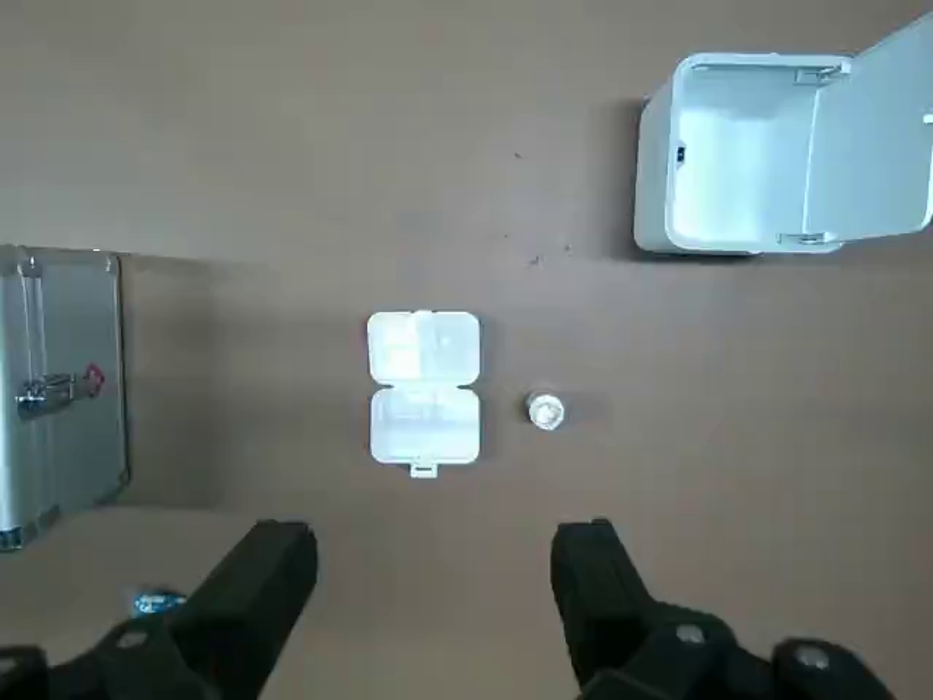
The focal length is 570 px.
To grasp the medicine bottle @ [545, 411], the gripper must open about 0.038 m.
Relative to the camera, the medicine bottle @ [545, 411] sits at a depth of 0.539 m.
The depth of the medicine box @ [424, 388] is 0.573 m.
